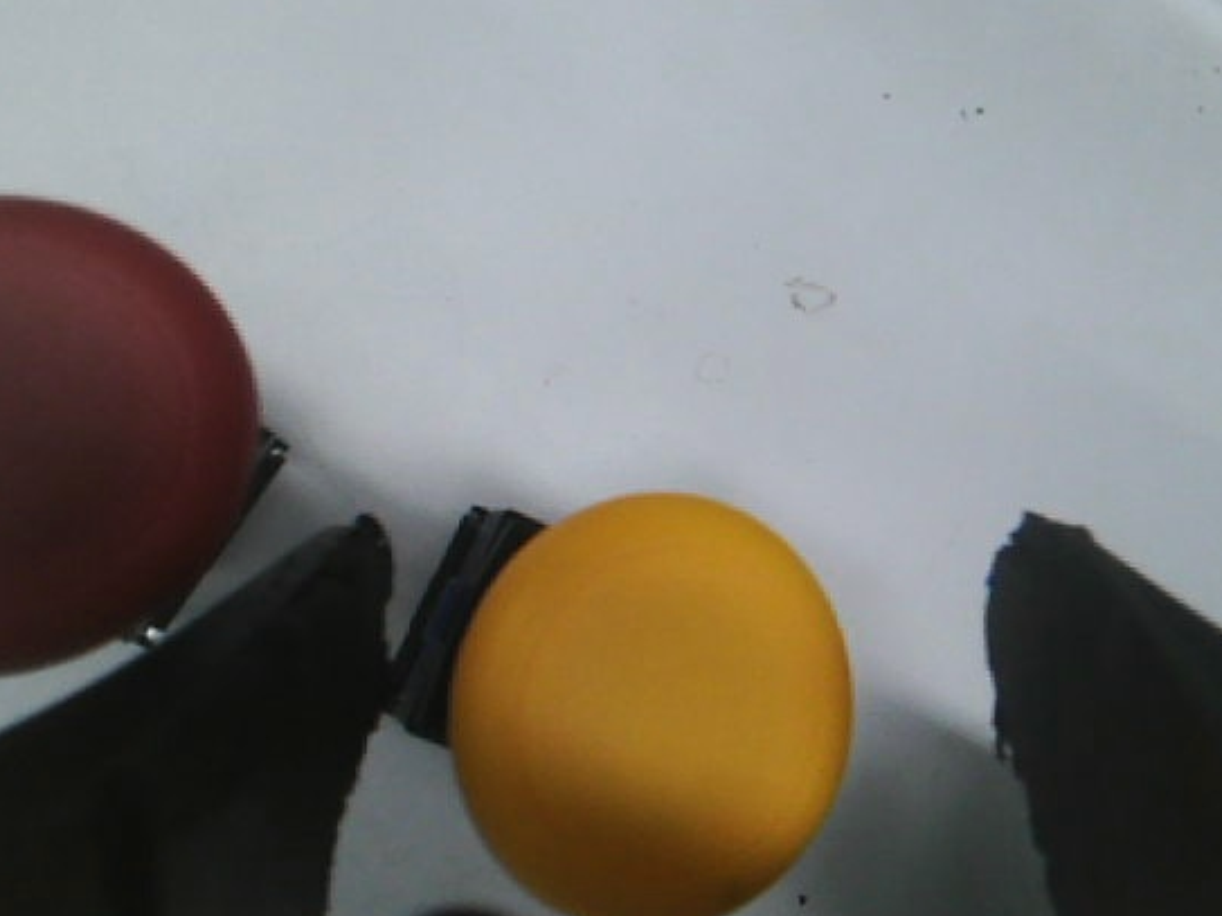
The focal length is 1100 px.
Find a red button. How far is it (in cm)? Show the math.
Pixel: (115, 372)
Edges: (118, 223), (118, 633)
Span in the image = 633 − 223 = 410 px
Actual span ≈ 3.4 cm
Distance = focal length × actual span / span in the image = 1100 × 3.4 / 410 = 9.1 cm
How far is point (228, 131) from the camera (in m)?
0.17
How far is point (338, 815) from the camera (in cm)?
10.4
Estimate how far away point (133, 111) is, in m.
0.17
